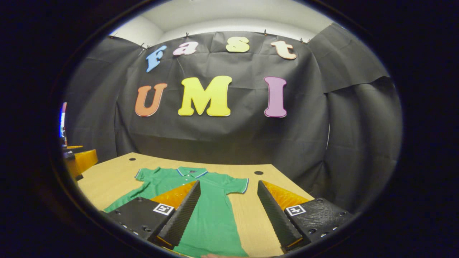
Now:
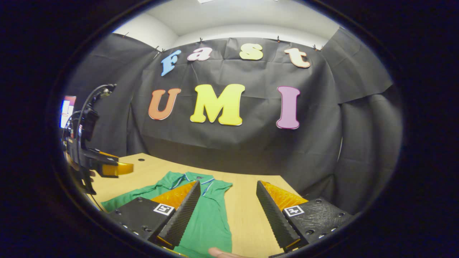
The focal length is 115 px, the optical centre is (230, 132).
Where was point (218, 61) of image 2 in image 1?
[204, 54]
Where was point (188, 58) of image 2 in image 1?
[173, 53]
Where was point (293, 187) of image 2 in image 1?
[286, 176]
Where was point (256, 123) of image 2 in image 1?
[245, 113]
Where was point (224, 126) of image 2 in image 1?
[212, 117]
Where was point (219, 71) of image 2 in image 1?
[206, 64]
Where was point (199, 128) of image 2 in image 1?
[187, 122]
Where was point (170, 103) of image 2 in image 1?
[157, 98]
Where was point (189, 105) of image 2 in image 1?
[177, 99]
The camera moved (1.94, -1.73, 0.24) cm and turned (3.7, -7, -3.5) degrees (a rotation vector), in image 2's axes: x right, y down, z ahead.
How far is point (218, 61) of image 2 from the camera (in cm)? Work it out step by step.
Same point in image 1: (204, 54)
Lens distortion: too large to triangulate
Depth ~ 76.7 cm
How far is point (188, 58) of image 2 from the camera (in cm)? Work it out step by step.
Same point in image 1: (173, 53)
Lens distortion: too large to triangulate
Depth ~ 81.0 cm
